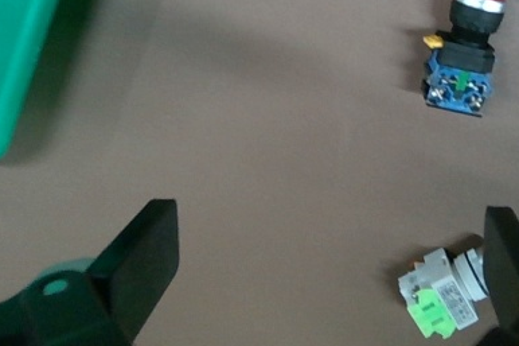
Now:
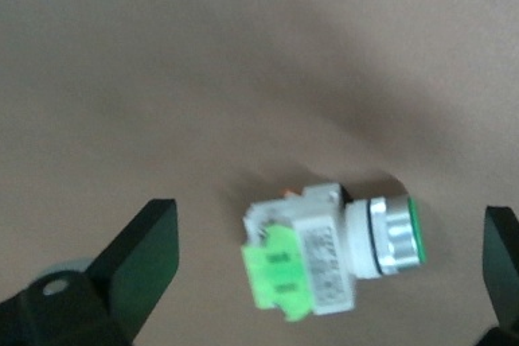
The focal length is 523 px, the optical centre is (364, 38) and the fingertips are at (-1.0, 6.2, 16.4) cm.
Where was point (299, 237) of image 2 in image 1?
[437, 291]
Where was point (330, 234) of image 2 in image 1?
[454, 284]
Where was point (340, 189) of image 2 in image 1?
[445, 251]
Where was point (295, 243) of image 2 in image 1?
[435, 295]
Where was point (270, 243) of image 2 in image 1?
[421, 300]
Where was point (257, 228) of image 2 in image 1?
[410, 294]
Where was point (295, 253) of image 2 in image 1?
[437, 301]
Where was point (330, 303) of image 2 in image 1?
[465, 321]
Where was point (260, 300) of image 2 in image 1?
[425, 333]
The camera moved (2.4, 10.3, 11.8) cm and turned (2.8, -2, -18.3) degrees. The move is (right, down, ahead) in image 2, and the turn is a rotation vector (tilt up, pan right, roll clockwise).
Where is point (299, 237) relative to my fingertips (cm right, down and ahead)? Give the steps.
In image 1: (437, 291)
Lens distortion: small
With the camera's turn undone = (437, 291) rotated by (-2.8, 2, 18.3) degrees = (368, 337)
Disparity in y = 337 − 237 = 100 px
Pixels from centre = 337 − 38 = 299 px
Depth = (focal length × move down − pixels from centre × move ahead) ÷ disparity = (523 × 10.3 − 299 × 11.8) ÷ 100 = (5386.9 − 3528.2) ÷ 100 = 1858.7 ÷ 100 = 18.6 cm
Right of the camera = (x − centre x) × depth ÷ focal length = (299 − 364) × 18.6 ÷ 523 = -2.3 cm
Down from the camera = (y − centre y) × depth ÷ focal length = (237 − 38) × 18.6 ÷ 523 = 7.1 cm
From the fingertips = (right, down, depth) − fingertips = (-2.3, 7.1, 18.6) − (-1.0, 6.2, 16.4) = (-1.3, 0.9, 2.2) cm
Between the fingers? no
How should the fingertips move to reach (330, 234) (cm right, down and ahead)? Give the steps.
In image 1: (454, 284)
Lens distortion: small
With the camera's turn undone = (454, 284) rotated by (-2.8, 2, 18.3) degrees = (387, 336)
Disparity in y = 336 − 234 = 102 px
Pixels from centre = 336 − 38 = 298 px
Depth = (focal length × move down − pixels from centre × move ahead) ÷ disparity = (523 × 10.3 − 298 × 11.8) ÷ 102 = (5386.9 − 3516.4) ÷ 102 = 1870.5 ÷ 102 = 18.3 cm
Right of the camera = (x − centre x) × depth ÷ focal length = (330 − 364) × 18.3 ÷ 523 = -1.2 cm
Down from the camera = (y − centre y) × depth ÷ focal length = (234 − 38) × 18.3 ÷ 523 = 6.9 cm
From the fingertips = (right, down, depth) − fingertips = (-1.2, 6.9, 18.3) − (-1.0, 6.2, 16.4) = (-0.2, 0.7, 1.9) cm
Between the fingers? no
